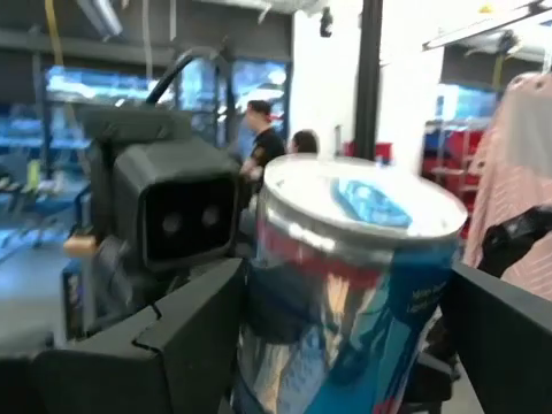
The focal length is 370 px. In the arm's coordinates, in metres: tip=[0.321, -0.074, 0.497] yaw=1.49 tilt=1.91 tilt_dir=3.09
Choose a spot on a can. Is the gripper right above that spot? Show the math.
Can: at (354, 228)
Where the gripper would land: (340, 275)
Gap right in the picture ≈ -0.001 m
Gap up in the picture ≈ -0.028 m, after correcting for the viewing angle (in raw pixels, the point is above the landing spot)
Picture right, in the arm's axes = (cos(yaw), sin(yaw)) = (cos(1.49), sin(1.49)) = (0.081, 0.997)
Picture up, in the arm's axes = (-sin(yaw), cos(yaw)) = (-0.997, 0.081)
Move = gap right * picture right + gap up * picture up = -0.001 * (0.081, 0.997) + (-0.028) * (-0.997, 0.081) = (0.028, -0.003) m
New position = tip + move = (0.321, -0.074) + (0.028, -0.003) = (0.349, -0.077) m
Distance to move = sqrt(0.028^2 + (-0.003)^2) = 0.028 m
Lined up (within 0.02 m)? 0.028 >= 0.02, so no
